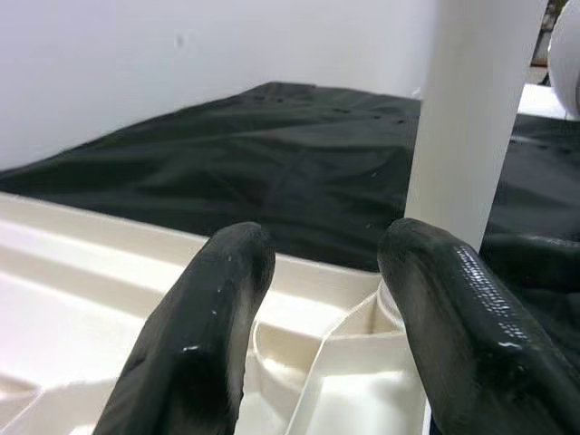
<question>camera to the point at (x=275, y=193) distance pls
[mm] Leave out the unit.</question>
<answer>321</answer>
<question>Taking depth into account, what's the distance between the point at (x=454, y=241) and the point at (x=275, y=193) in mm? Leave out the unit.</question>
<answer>251</answer>
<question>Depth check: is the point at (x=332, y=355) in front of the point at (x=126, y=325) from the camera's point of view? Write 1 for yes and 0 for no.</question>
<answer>1</answer>
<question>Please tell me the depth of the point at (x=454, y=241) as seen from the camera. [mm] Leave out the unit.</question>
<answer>75</answer>
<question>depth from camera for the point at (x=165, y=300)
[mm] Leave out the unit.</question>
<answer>65</answer>
